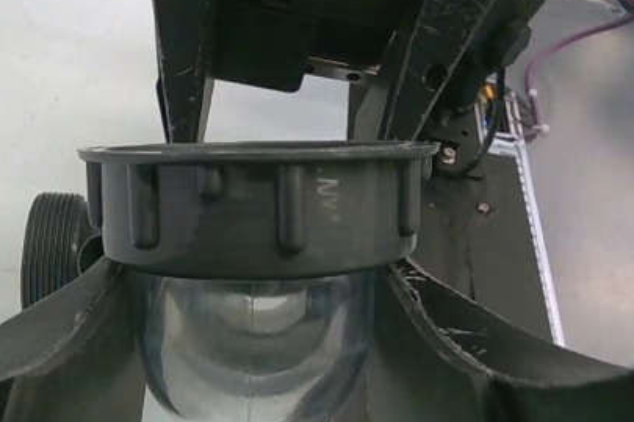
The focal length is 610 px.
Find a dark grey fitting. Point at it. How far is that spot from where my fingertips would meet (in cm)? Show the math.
Where the fingertips would meet: pixel (259, 229), depth ≈ 14.9 cm
Dark grey fitting: pixel (284, 210), depth ≈ 9.6 cm
Ahead = object depth - fingertip depth = 9.6 - 14.9 = -5.3 cm
Right of the fingertips ≈ 0.5 cm
Down from the fingertips ≈ -0.9 cm
Total distance = sqrt(ahead^2 + right^2 + down^2) = sqrt((-5.3)^2 + 0.5^2 + (-0.9)^2) = 5.4 cm
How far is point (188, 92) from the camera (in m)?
0.207
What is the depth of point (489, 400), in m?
0.066
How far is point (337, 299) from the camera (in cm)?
10.9
